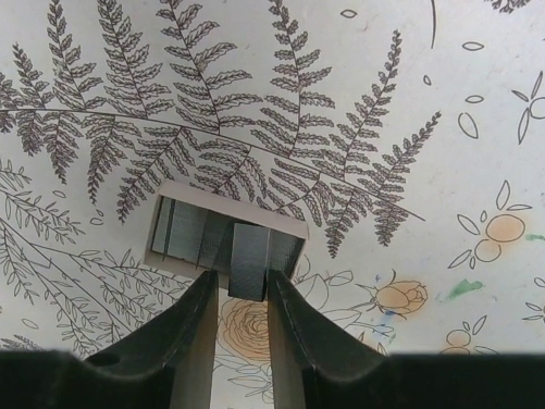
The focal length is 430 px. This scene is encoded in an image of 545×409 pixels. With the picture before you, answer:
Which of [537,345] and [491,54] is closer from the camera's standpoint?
[491,54]

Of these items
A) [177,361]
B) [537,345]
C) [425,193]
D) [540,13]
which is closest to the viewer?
[177,361]

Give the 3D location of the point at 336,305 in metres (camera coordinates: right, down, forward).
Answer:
(0.026, 0.040, 0.171)

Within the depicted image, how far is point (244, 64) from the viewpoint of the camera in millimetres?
134

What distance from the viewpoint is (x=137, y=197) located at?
155 millimetres

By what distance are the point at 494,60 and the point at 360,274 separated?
0.273ft

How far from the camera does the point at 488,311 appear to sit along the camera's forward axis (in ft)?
0.554

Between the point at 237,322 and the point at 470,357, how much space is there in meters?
0.151

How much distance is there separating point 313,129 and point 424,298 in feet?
0.263

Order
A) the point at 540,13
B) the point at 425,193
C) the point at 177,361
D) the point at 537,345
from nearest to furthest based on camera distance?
1. the point at 177,361
2. the point at 540,13
3. the point at 425,193
4. the point at 537,345

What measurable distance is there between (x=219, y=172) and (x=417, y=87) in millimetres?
69

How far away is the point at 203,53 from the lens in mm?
134

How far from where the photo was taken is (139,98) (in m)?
0.140

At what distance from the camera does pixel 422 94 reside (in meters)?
0.136

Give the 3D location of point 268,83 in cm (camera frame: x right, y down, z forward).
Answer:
(-0.2, -3.8, 13.6)

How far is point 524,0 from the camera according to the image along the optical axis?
0.124 metres

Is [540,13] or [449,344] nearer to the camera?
[540,13]

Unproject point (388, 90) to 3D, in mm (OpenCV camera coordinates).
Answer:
(36, -35, 136)

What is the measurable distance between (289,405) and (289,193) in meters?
0.083

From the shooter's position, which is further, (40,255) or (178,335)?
(40,255)

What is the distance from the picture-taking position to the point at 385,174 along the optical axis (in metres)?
0.147

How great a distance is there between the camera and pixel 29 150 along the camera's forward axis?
150mm

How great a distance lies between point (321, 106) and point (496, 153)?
59mm
